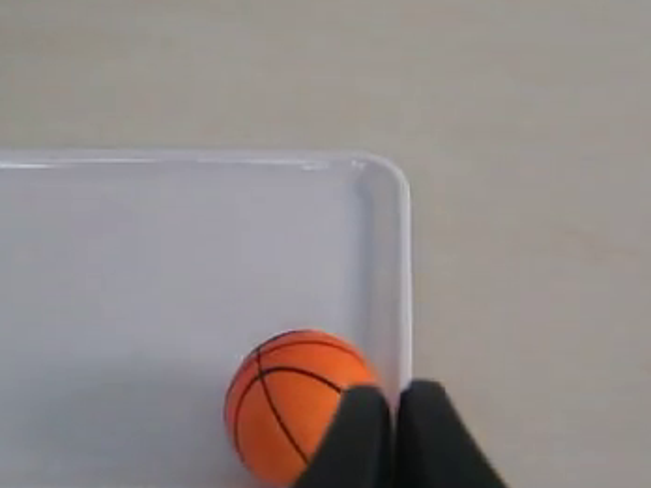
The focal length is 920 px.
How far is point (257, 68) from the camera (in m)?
0.562
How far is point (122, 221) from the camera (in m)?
0.472
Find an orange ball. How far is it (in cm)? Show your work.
Position in the image: (285, 391)
Endpoints: (239, 454), (340, 338)
Size in pixels = sqrt((340 - 239)**2 + (454 - 338)**2) = 154 px
Real size ~ 5.6 cm
Distance from the camera = focal length * real size / size in pixels = 920 * 5.6 / 154 = 33.5 cm
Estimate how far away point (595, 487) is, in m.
0.374
